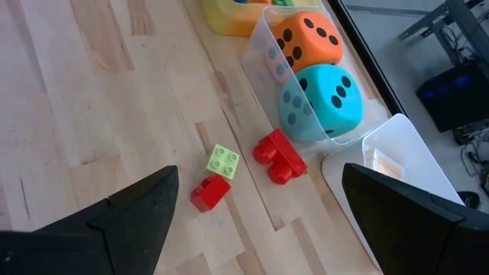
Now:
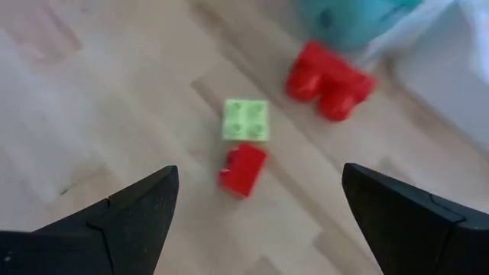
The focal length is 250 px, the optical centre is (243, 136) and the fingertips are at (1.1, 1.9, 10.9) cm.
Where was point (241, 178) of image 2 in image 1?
[208, 197]
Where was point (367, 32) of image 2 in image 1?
[312, 136]
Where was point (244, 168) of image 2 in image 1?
[213, 191]
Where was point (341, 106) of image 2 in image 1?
[283, 175]
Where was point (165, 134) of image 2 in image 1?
[167, 150]
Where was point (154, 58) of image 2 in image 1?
[177, 96]
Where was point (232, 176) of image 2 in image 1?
[203, 194]
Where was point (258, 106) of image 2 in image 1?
[234, 156]
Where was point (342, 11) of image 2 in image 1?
[301, 118]
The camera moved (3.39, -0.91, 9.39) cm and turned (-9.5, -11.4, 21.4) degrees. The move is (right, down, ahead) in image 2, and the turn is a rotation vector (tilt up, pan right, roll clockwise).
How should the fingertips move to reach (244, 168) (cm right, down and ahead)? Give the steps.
Same point in image 1: (213, 191)
Lens distortion: small
Without the rotation = (213, 191) rotated by (9.5, 11.4, -21.4) degrees = (276, 147)
Parallax in x = 276 - 244 = 32 px
Pixels from centre = 276 - 243 = 33 px
Depth = (focal length · move right - pixels from centre · move ahead) / parallax = (250 · 3.39 - 33 · 9.39) / 32 = (847.5 - 309.87) / 32 = 537.63 / 32 = 16.8 cm
Right of the camera = (x - centre x) · depth / focal length = (244 - 243) · 16.8 / 250 = 0.1 cm
Down from the camera = (y - centre y) · depth / focal length = (168 - 136) · 16.8 / 250 = 2.2 cm
Offset = (right, down, depth) - fingertips = (0.1, 2.2, 16.8) - (1.1, 1.9, 10.9) = (-1.0, 0.3, 5.9) cm
Is that point where the fingertips would close? no
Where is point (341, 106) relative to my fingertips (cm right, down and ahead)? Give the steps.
Same point in image 1: (283, 175)
Lens distortion: small
Without the rotation = (283, 175) rotated by (9.5, 11.4, -21.4) degrees = (339, 107)
Parallax in x = 339 - 341 = -2 px, too small to triangulate
Estimated depth ≈ 19.3 cm
Right of the camera = (x - centre x) · depth / focal length = (341 - 243) · 19.3 / 250 = 7.6 cm
Down from the camera = (y - centre y) · depth / focal length = (106 - 136) · 19.3 / 250 = -2.3 cm
Offset = (right, down, depth) - fingertips = (7.6, -2.3, 19.3) - (1.1, 1.9, 10.9) = (6.5, -4.2, 8.4) cm
Is that point where the fingertips would close? no
